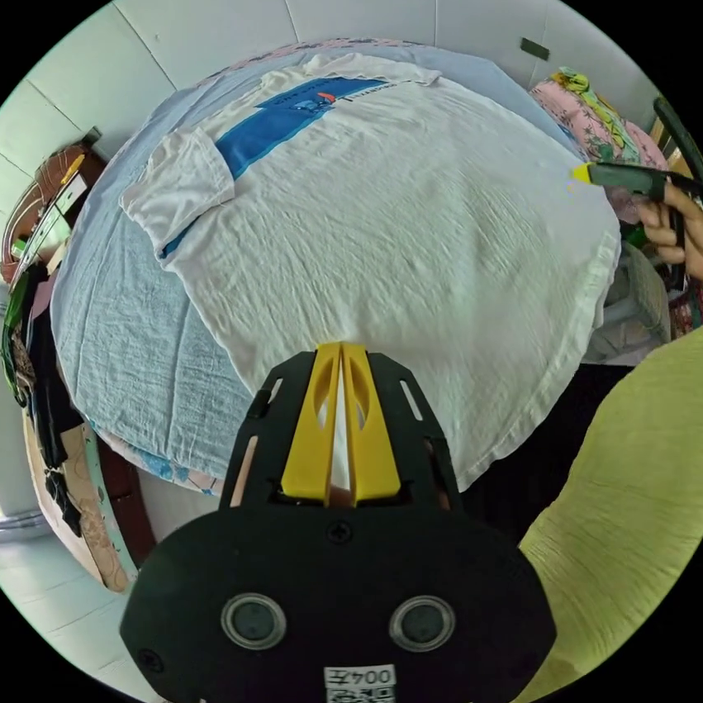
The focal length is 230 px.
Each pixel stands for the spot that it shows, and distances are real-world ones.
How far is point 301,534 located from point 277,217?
0.24 metres

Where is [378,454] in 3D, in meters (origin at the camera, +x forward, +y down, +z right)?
(0.070, 0.033, 0.009)

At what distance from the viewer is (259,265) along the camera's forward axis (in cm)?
19.1

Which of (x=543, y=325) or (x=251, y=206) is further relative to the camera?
(x=251, y=206)

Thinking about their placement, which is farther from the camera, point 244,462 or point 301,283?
point 301,283

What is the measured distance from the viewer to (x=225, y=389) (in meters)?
0.18

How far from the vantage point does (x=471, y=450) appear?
15.4 centimetres

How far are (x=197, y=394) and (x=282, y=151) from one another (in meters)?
0.29

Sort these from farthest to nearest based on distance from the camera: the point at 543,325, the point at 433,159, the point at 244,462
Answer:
the point at 433,159 → the point at 543,325 → the point at 244,462

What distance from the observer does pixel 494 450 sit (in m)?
0.15

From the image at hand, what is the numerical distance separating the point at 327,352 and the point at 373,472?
0.208 ft

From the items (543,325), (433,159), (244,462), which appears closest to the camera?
(244,462)

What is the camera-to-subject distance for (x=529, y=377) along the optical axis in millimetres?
157

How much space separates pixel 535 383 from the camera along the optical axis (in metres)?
0.16

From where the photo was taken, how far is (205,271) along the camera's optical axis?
7.60 inches

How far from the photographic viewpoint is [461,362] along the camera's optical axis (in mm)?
165

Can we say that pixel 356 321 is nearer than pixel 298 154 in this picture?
Yes

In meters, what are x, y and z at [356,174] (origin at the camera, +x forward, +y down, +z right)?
(0.198, -0.180, 0.007)

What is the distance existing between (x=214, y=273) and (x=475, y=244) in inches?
9.52

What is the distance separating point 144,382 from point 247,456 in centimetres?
22.3

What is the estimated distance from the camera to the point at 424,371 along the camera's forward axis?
6.57 inches

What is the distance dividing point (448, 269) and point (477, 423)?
0.403 ft

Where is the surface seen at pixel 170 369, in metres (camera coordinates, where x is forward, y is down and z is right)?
(0.186, 0.018, -0.177)
